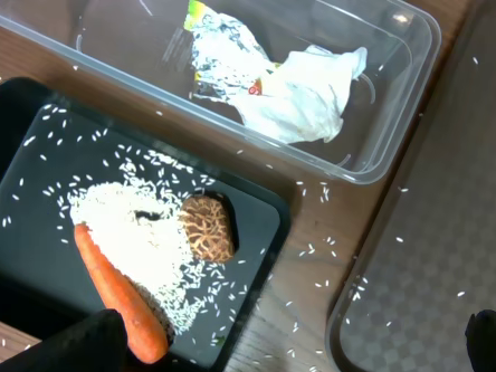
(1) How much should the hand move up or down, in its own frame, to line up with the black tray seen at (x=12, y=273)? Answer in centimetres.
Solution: down by 13.2
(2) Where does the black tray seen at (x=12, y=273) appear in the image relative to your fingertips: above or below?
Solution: above
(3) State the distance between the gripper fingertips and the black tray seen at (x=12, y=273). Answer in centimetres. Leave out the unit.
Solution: 35.3
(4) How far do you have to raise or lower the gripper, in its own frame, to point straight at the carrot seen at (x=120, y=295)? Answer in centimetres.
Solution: down by 13.8
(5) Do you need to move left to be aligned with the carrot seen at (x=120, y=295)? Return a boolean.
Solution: true
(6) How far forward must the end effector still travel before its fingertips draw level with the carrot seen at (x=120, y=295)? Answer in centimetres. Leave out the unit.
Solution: 17.3
